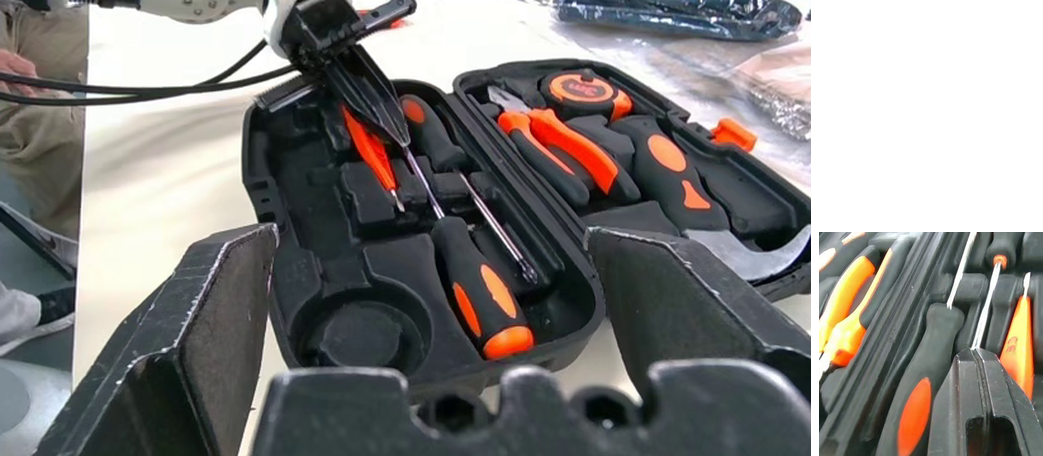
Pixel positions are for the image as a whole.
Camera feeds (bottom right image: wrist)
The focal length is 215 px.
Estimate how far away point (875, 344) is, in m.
0.117
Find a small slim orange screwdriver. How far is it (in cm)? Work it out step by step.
Position in the image: (1019, 341)
Edges: (1004, 344), (1032, 343)
Size in pixels = √((1032 - 1004)² + (344 - 343)²) = 28 px
Actual size ≈ 1.3 cm
Depth = focal length × actual size / size in pixels = 215 × 1.3 / 28 = 10.0 cm
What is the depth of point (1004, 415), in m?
0.076
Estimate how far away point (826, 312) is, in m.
0.141
